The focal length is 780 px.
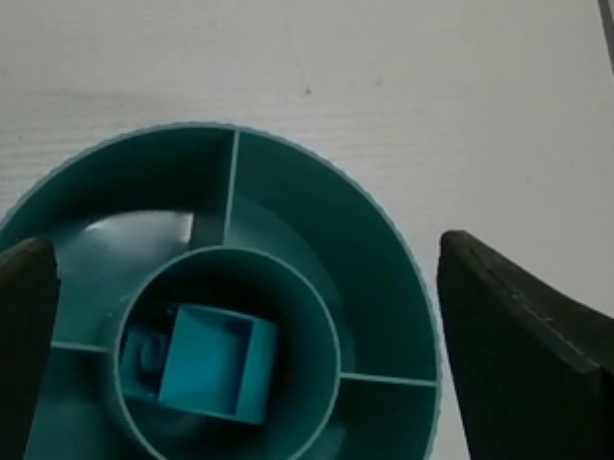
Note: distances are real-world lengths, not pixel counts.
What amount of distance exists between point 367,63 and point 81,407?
0.204 meters

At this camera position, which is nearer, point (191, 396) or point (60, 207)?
point (191, 396)

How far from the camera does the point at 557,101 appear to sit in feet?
1.332

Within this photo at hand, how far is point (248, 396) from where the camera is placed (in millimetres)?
245

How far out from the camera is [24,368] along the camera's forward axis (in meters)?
0.129

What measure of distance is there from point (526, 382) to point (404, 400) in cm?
17.1

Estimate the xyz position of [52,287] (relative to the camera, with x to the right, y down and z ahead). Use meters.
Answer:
(-0.048, 0.011, 0.146)

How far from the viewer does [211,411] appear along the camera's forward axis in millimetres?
242

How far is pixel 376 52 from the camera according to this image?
1.245ft

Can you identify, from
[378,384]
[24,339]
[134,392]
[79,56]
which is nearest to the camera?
[24,339]

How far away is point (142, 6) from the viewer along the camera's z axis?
1.134ft

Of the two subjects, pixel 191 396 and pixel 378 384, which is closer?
pixel 191 396

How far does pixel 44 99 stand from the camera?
1.064 feet

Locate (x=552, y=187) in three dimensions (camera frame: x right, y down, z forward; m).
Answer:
(0.123, -0.022, 0.396)

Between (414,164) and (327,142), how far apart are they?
0.145ft

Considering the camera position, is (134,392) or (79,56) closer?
(134,392)

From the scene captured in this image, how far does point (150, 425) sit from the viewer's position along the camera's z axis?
26.9cm

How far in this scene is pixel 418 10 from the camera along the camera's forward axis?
391mm

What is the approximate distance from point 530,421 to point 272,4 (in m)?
0.300

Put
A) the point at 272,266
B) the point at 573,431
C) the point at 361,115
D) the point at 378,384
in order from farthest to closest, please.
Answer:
the point at 361,115 → the point at 378,384 → the point at 272,266 → the point at 573,431

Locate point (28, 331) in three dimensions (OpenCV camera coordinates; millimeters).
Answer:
(-47, 17, 131)

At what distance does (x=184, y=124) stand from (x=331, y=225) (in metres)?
0.071

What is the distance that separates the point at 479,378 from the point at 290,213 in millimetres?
185
